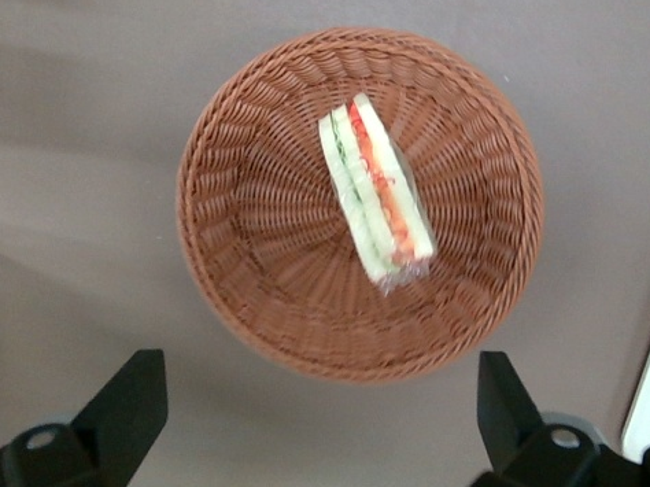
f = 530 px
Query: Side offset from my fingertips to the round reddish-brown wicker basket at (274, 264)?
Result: 68 mm to the left, more or less.
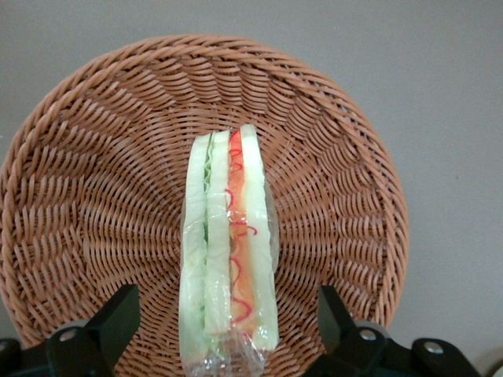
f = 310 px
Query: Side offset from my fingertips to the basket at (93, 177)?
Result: 120 mm to the left, more or less.
